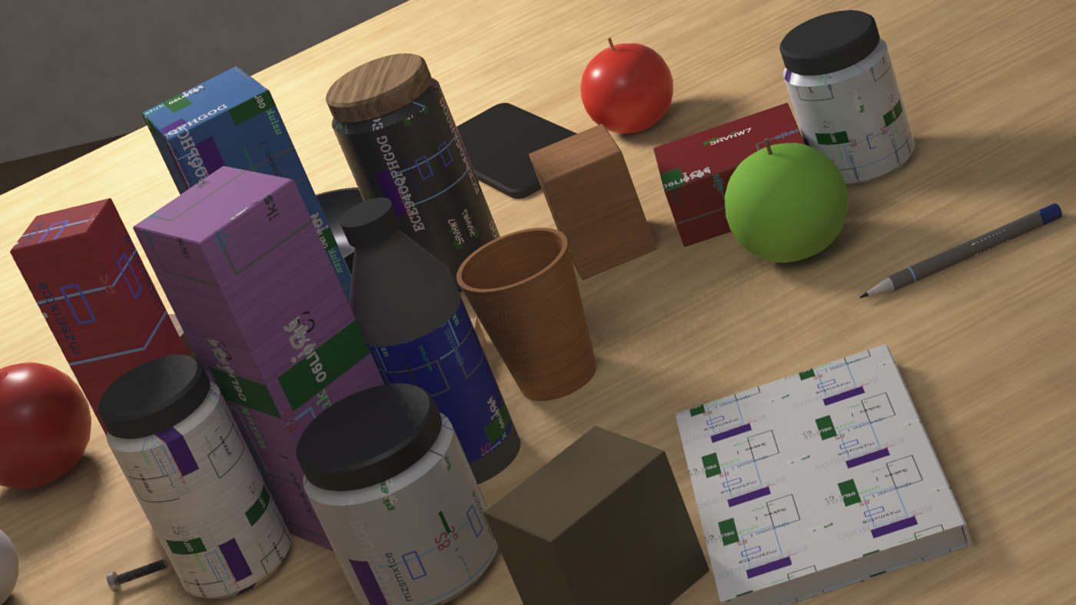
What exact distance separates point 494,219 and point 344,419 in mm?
403

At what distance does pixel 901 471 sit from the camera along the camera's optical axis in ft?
3.452

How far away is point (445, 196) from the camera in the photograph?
1.378 meters

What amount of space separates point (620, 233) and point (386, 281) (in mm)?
252

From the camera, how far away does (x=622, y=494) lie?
1013 mm

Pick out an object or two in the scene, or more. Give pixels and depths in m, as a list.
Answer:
- block (599, 527): 1.008 m
- bottle (426, 334): 1.156 m

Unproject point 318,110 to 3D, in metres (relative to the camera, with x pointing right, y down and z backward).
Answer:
(-0.184, -0.161, -1.787)

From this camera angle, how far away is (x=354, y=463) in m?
1.069

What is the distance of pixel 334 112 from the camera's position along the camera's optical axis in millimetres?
1362

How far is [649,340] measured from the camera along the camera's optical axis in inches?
50.15

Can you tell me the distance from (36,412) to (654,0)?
25.94 inches

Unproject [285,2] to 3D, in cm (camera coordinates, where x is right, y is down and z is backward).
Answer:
(-47.4, -56.3, -400.3)

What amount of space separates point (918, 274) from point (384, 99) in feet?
1.164

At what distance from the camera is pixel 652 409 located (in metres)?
1.206

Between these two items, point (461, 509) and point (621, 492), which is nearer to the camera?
point (621, 492)

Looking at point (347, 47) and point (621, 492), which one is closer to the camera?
point (621, 492)

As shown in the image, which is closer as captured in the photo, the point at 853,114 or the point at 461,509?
the point at 461,509

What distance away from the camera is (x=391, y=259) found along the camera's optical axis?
1.148 m
